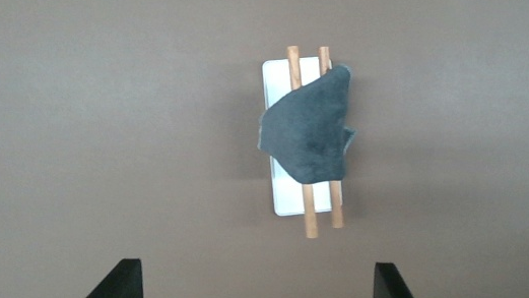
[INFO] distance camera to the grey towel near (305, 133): 0.485 metres
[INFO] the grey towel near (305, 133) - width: 0.113 metres
